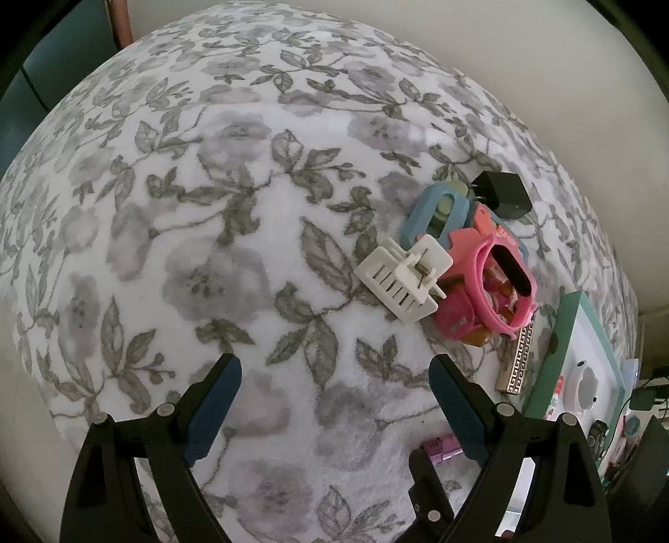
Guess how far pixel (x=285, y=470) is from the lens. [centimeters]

14 cm or so.

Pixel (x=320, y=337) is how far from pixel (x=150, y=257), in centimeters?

Best guess: 13 cm.

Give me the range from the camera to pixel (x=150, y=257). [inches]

That's 6 in.

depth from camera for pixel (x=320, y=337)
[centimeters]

16 cm, roughly.

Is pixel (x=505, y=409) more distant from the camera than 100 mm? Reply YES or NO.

NO

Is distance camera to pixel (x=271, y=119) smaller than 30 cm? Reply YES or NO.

YES

